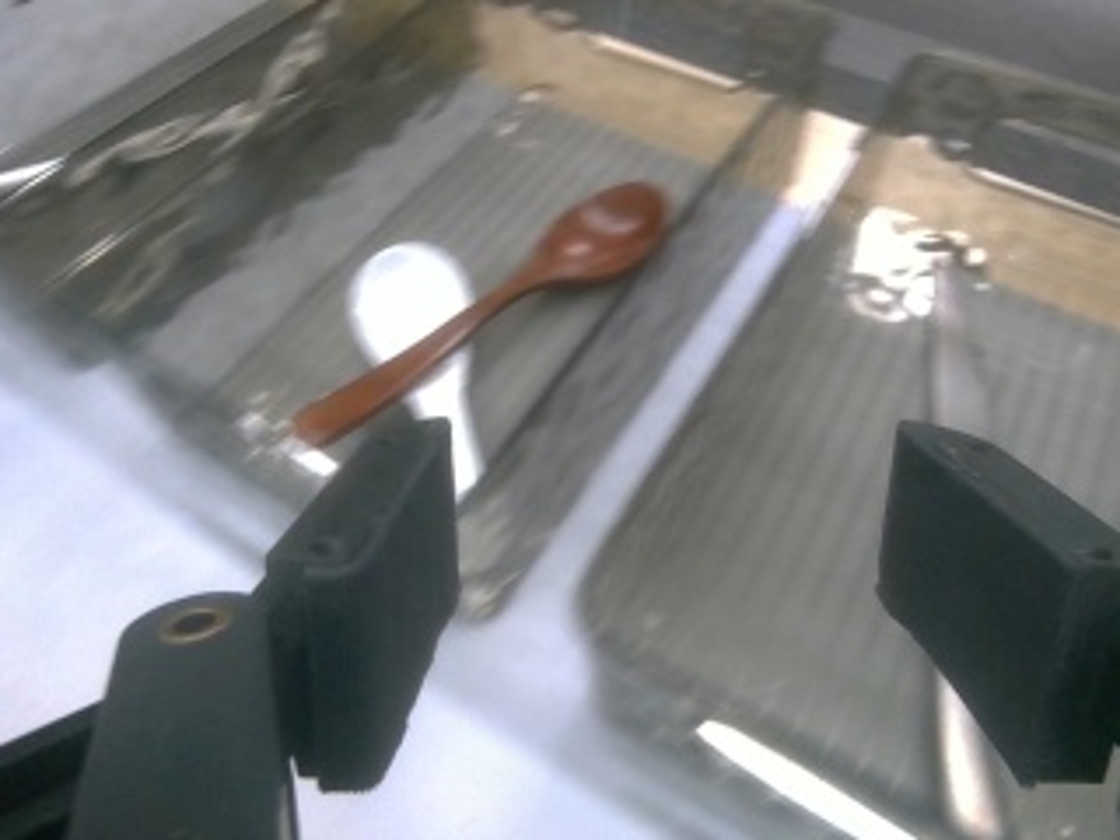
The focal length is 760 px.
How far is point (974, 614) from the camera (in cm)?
8.2
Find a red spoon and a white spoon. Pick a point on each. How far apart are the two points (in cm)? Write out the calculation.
Red spoon: at (600, 236), depth ≈ 30.9 cm
White spoon: at (418, 316), depth ≈ 29.1 cm
Difference across the image ≈ 7.8 cm
Depth difference = 30.9 - 29.1 = 1.8 cm
Total distance = √(difference across the image² + depth difference²) = √(7.8² + 1.8²) = 8.0 cm
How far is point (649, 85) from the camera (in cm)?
36.9
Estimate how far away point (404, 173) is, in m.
0.358
